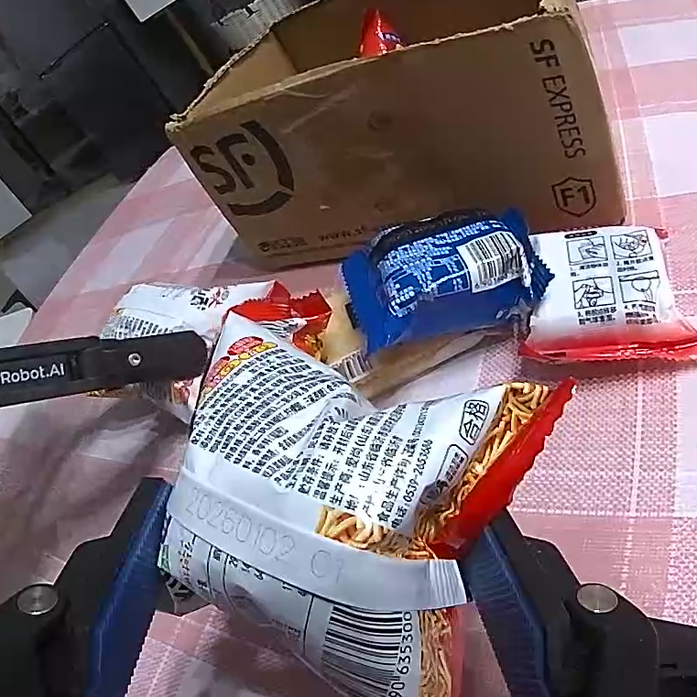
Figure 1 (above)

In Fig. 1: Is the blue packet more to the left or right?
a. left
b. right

b. right

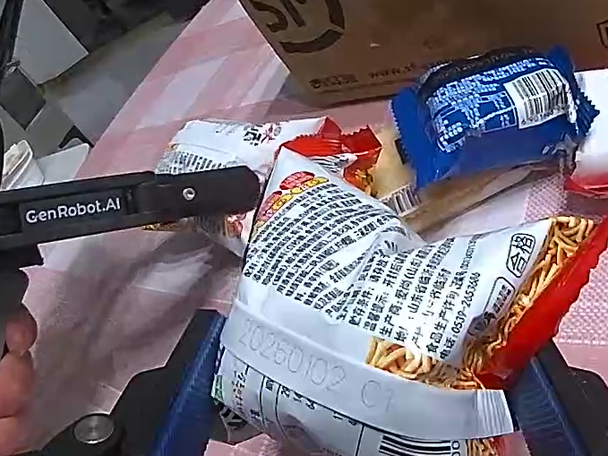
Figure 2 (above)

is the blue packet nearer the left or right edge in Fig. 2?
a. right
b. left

a. right

